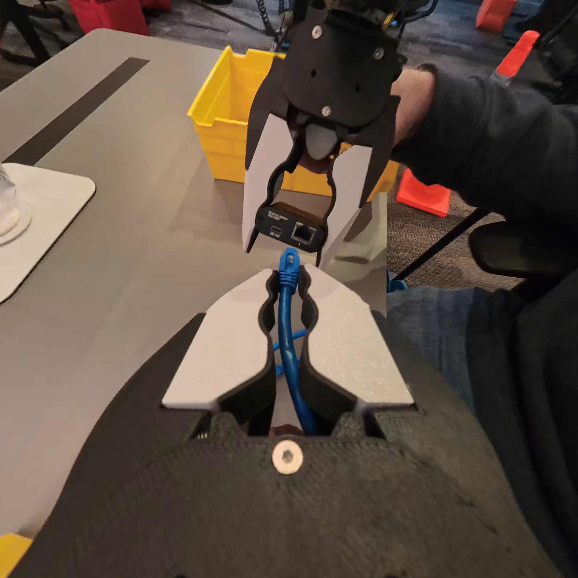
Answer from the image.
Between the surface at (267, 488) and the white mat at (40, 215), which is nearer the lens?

the surface at (267, 488)

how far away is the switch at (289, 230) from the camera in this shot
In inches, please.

~7.3 inches

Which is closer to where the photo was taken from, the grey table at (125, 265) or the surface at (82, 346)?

the surface at (82, 346)

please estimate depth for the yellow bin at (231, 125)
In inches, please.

~12.3 inches

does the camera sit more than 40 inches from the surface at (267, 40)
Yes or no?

yes

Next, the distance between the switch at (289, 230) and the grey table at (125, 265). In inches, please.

~9.9 inches

